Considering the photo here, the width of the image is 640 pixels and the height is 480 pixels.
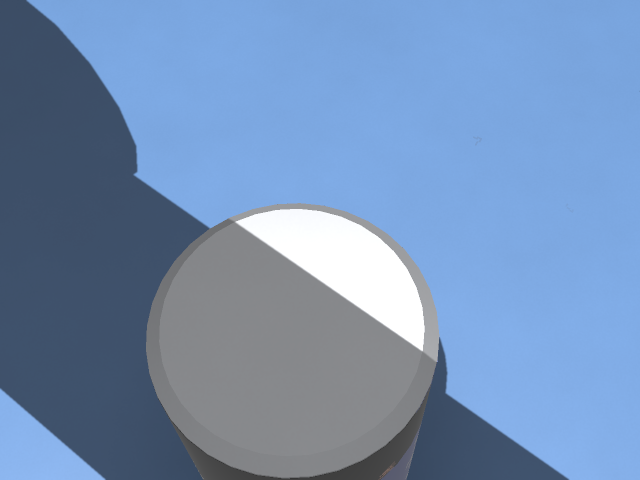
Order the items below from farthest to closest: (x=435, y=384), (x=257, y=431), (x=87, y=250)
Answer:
(x=87, y=250) > (x=435, y=384) > (x=257, y=431)

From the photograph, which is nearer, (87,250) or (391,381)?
(391,381)

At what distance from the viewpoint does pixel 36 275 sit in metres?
0.365

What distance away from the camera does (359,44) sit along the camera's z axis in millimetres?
413

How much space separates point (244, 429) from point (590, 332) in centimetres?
17.3

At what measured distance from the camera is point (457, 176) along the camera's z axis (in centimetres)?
38.1

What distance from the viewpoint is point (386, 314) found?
0.235m

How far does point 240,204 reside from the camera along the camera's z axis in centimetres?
37.7

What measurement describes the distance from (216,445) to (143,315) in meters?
0.141

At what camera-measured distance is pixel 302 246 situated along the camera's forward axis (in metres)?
0.244

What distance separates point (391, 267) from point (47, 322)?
0.168 m

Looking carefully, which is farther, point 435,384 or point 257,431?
point 435,384

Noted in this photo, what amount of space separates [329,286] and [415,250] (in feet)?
0.433

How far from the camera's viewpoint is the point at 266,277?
0.241 metres

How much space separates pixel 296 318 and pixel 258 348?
1.2 centimetres

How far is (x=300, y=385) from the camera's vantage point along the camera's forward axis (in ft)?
0.745

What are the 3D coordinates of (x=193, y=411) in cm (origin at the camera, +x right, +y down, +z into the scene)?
(-3.0, 4.1, 22.5)

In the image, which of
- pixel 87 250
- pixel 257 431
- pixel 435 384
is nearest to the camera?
pixel 257 431

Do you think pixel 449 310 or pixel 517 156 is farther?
pixel 517 156

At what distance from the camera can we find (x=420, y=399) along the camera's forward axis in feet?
0.750

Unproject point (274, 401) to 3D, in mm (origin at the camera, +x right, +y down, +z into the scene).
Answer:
(-11, 39, 225)

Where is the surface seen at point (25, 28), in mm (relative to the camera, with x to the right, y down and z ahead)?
(-132, -94, 421)

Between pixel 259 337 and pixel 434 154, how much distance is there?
0.576ft
